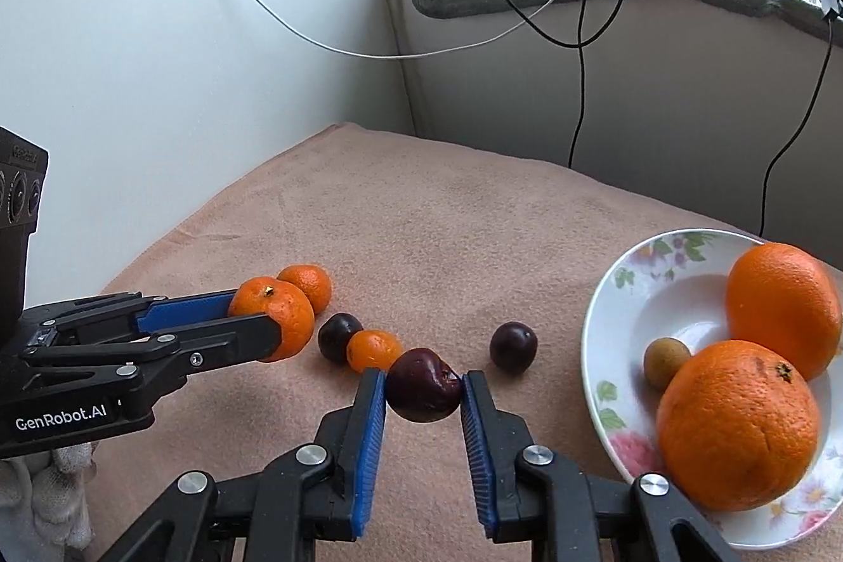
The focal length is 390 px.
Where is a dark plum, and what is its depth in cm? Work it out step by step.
Pixel: (421, 386)
Endpoints: (394, 362), (448, 414)
Size in the image = √((448 - 394)² + (414 - 362)²) = 75 px
True size ≈ 2.3 cm
Distance from the camera = focal length × true size / size in the image = 390 × 2.3 / 75 = 12.0 cm
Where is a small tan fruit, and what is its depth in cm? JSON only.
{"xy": [664, 355], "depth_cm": 14.9}
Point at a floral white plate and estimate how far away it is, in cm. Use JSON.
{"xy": [668, 286], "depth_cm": 18.5}
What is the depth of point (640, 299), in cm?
18.1
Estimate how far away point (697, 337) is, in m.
0.17
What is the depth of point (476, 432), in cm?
9.1
